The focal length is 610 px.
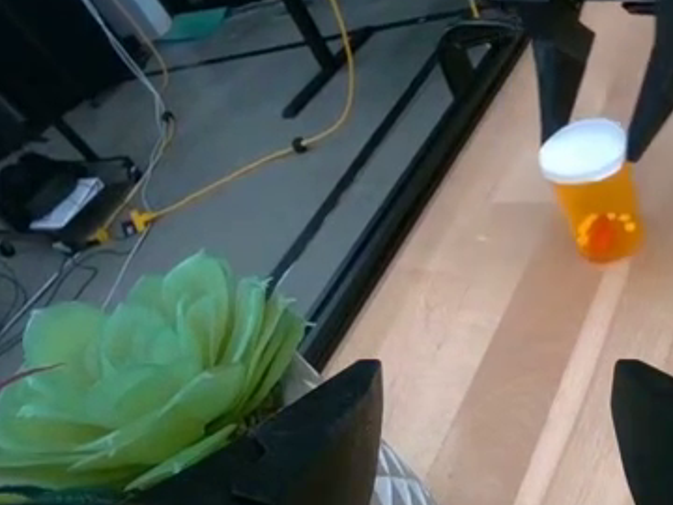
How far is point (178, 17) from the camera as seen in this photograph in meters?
5.607

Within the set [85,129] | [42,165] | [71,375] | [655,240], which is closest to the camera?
[71,375]

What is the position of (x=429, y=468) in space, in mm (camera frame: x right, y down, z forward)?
(45, 105, 286)

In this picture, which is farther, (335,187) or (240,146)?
(240,146)

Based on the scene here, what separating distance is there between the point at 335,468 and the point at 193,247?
2.725 m

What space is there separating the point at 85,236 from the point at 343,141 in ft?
4.768

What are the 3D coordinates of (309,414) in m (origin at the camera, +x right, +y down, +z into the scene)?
(-0.003, 0.022, 0.083)

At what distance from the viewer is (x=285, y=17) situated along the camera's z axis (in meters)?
4.348

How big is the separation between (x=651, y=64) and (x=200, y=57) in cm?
483.2

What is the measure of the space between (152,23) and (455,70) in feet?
17.468

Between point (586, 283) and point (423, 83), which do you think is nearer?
point (586, 283)

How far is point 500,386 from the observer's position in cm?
29.7

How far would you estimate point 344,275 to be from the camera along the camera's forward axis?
1.307ft

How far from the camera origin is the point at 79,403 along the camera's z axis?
0.169 m

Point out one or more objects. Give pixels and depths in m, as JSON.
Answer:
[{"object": "potted plant", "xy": [143, 382], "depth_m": 0.168}]

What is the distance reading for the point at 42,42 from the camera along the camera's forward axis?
4.346 m

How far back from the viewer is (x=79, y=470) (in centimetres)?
15.3

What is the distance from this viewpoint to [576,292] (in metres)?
0.313
